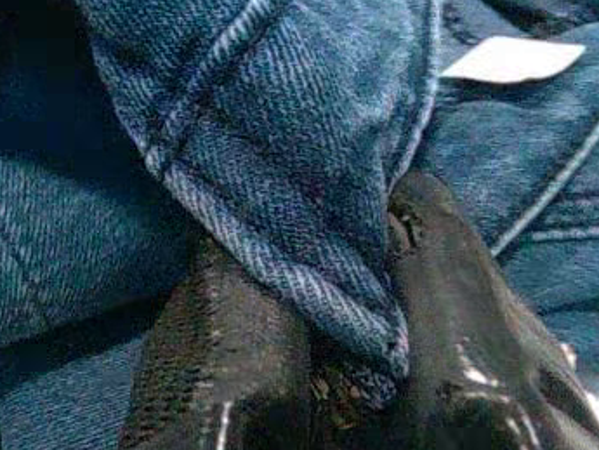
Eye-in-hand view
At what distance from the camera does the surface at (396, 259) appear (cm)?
7.3 centimetres.

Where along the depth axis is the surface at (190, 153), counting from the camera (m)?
0.070 metres.

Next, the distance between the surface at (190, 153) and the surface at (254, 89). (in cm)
0.9 centimetres.

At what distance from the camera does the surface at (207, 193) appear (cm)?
6.9 centimetres.

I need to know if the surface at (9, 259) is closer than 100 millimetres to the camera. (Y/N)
Y.

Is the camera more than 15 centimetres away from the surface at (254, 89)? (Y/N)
N.

